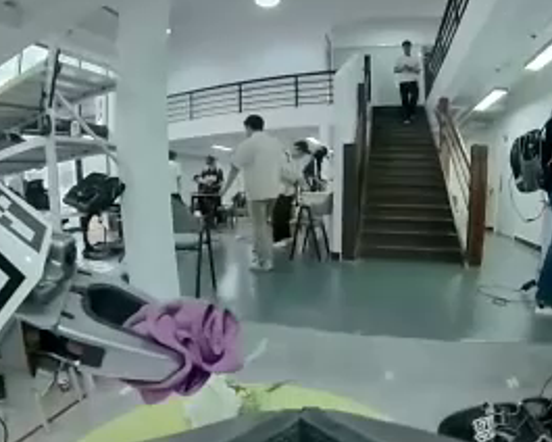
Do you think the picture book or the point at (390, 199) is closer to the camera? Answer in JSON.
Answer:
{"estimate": null}
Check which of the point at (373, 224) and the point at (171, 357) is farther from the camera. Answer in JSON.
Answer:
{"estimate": "point at (373, 224)"}
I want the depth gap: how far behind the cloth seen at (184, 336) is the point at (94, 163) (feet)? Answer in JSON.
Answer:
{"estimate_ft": 22.4}
